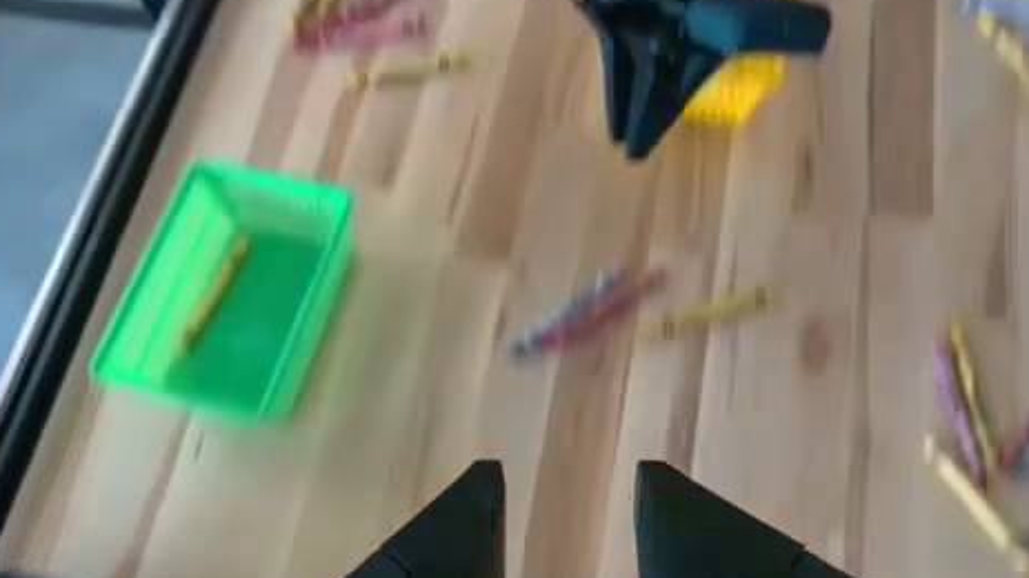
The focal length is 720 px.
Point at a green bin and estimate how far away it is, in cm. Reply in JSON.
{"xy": [236, 374], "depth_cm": 46.0}
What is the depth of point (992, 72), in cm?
49.4
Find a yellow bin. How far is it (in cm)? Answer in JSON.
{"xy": [725, 101], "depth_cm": 46.6}
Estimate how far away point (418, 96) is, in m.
0.526
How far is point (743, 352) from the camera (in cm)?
44.1
